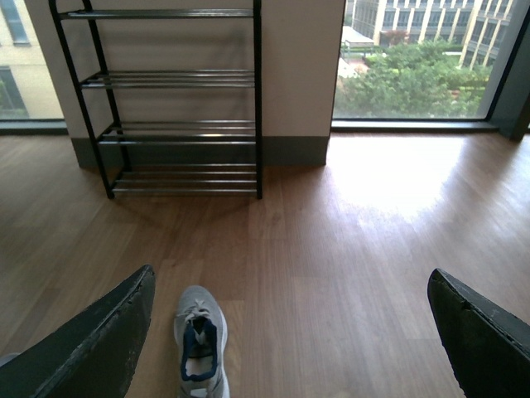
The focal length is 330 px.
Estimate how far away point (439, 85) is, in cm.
148.0
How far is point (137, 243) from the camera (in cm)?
86.9
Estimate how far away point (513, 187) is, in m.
1.079
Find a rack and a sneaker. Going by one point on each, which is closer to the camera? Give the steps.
Rack: at (234, 182), depth ~ 113.5 cm
Sneaker: at (199, 327), depth ~ 59.7 cm
Comparison: 59.7 < 113.5
Closer: sneaker
